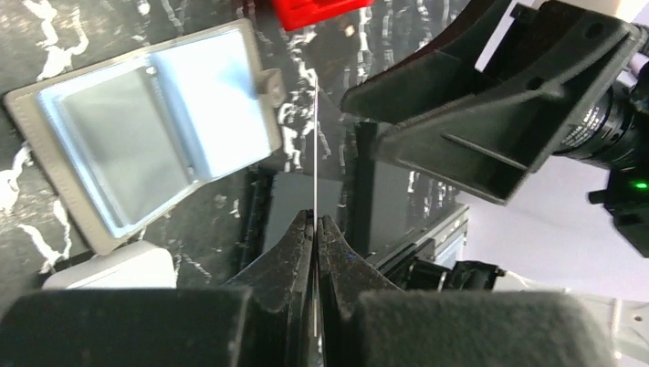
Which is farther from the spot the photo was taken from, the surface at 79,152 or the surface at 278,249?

The surface at 79,152, it's more distant.

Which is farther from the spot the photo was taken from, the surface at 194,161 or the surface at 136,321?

The surface at 194,161, it's more distant.

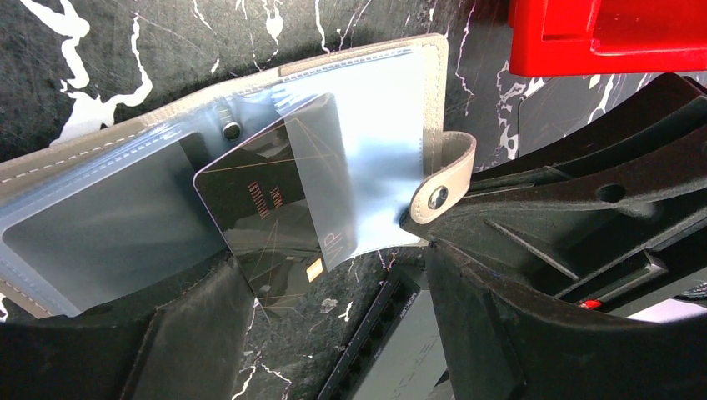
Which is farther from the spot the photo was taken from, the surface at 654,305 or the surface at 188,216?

The surface at 654,305, it's more distant.

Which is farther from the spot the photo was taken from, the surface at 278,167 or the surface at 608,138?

The surface at 608,138, it's more distant.

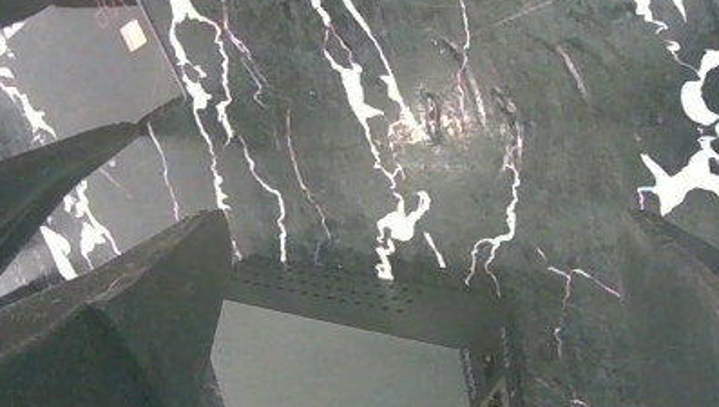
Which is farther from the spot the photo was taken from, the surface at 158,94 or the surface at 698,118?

The surface at 158,94, it's more distant.

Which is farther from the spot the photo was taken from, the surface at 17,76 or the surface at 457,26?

The surface at 17,76, it's more distant.

